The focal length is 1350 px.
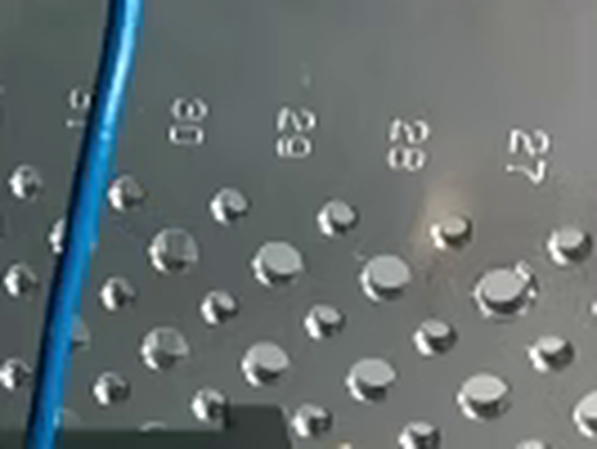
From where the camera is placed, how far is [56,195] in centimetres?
26.0

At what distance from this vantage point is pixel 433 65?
248 mm

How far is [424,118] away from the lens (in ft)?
0.82

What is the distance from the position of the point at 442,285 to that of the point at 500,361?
18 millimetres

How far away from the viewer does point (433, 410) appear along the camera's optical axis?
26.0 centimetres

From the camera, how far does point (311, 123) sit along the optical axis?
0.827 feet

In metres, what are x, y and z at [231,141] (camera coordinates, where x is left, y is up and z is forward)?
(0.012, 0.015, 0.254)

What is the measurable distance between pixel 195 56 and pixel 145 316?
51mm

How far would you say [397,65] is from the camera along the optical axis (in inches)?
9.79

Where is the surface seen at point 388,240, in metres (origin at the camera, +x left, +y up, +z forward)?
(-0.016, -0.003, 0.255)

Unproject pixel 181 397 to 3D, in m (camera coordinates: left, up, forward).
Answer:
(0.022, -0.034, 0.265)

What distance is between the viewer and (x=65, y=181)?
25.9 centimetres

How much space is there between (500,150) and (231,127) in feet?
0.16

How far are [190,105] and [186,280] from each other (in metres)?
0.03

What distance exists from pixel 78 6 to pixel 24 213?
4.1cm

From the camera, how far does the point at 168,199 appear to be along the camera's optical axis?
25.8 centimetres

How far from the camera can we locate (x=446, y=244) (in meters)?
0.25
